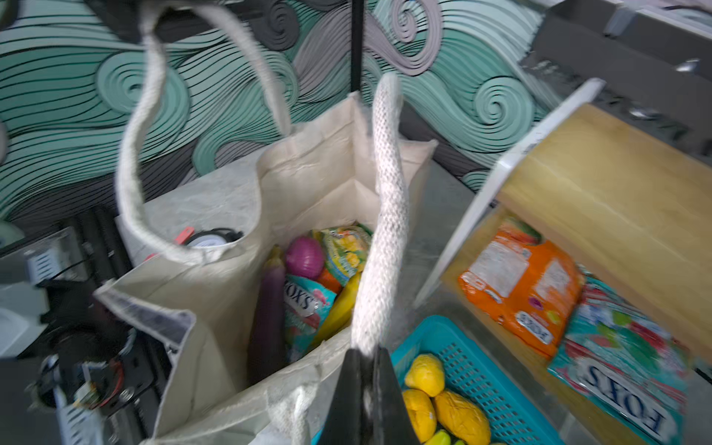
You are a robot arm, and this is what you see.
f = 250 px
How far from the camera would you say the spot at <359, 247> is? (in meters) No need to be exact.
0.46 m
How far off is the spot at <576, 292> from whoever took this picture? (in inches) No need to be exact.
13 in
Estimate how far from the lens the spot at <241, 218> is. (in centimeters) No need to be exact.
57 cm
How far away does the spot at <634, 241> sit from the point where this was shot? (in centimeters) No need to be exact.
19 cm
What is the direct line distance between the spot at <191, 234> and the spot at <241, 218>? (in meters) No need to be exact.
0.10 m
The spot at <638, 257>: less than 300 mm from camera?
Yes
